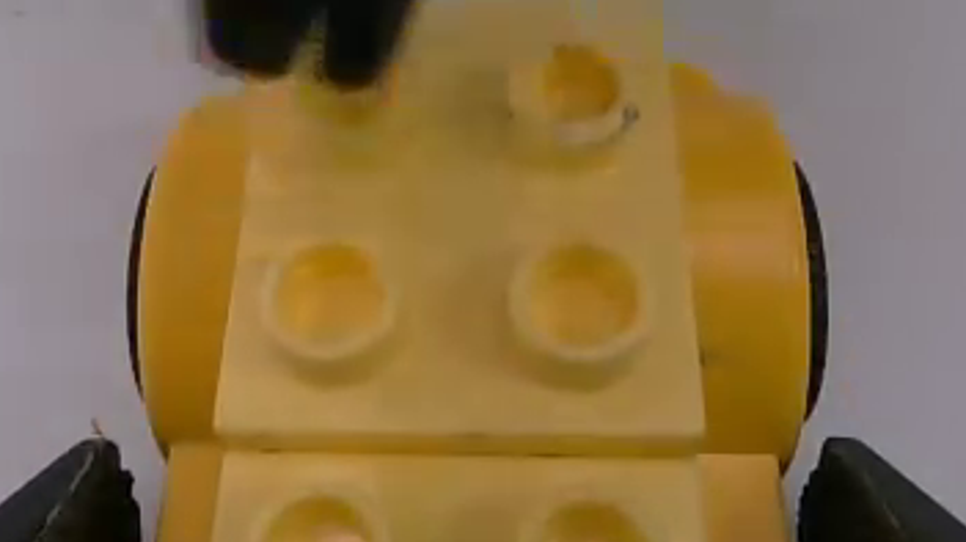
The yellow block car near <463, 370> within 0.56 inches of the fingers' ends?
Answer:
no
